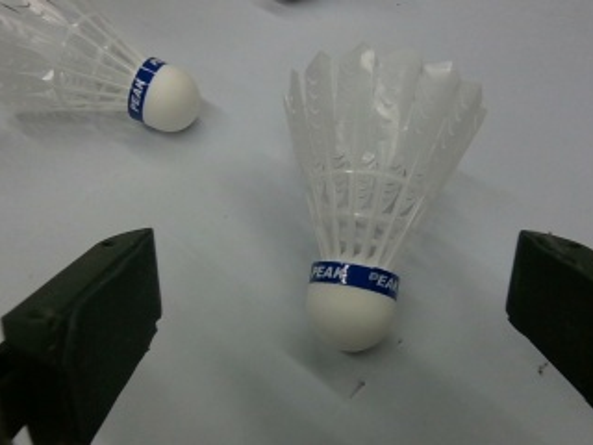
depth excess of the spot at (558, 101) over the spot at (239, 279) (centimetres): 5
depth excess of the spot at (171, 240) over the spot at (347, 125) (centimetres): 3
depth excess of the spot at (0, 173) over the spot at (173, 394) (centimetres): 4
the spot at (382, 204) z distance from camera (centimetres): 11
